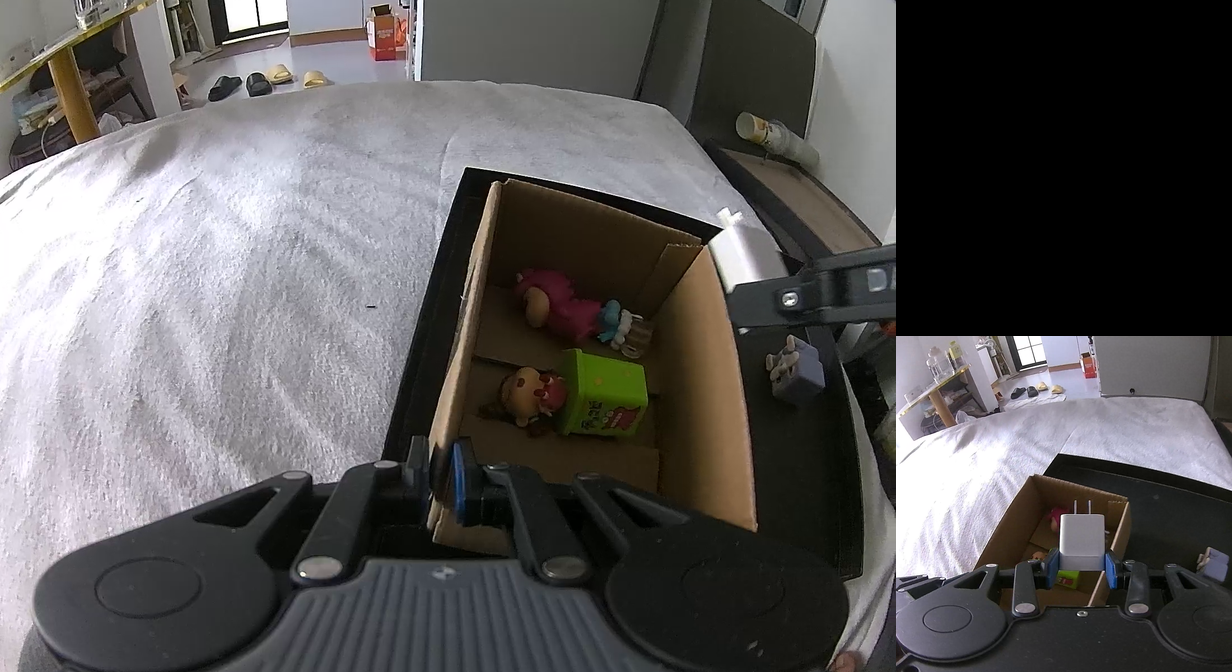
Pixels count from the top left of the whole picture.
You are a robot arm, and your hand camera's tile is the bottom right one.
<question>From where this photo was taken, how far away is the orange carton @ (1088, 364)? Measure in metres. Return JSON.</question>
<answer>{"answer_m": 1.616}</answer>
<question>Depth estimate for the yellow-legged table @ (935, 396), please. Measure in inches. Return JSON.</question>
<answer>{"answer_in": 30.2}</answer>
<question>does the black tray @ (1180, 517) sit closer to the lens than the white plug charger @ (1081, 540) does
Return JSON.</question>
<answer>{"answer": false}</answer>
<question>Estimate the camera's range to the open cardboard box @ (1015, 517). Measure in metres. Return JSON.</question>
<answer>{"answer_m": 0.256}</answer>
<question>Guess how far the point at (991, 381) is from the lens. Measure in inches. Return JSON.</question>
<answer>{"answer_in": 88.1}</answer>
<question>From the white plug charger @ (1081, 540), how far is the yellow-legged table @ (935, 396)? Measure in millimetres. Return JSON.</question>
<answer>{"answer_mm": 1168}</answer>
